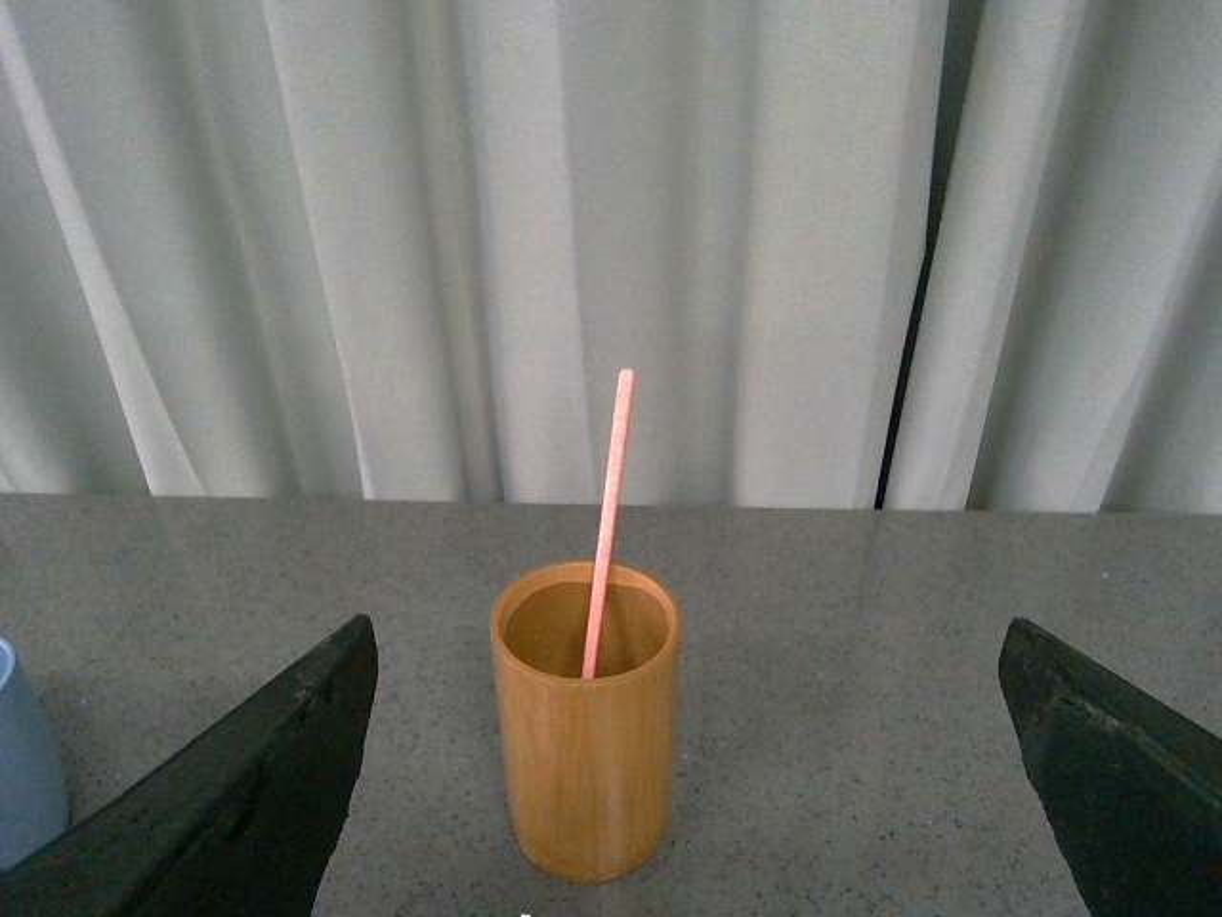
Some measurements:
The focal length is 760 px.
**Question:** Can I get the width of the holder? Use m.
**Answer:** 0.07 m

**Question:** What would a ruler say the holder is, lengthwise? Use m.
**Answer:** 0.15 m

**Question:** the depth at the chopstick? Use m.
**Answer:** 0.35 m

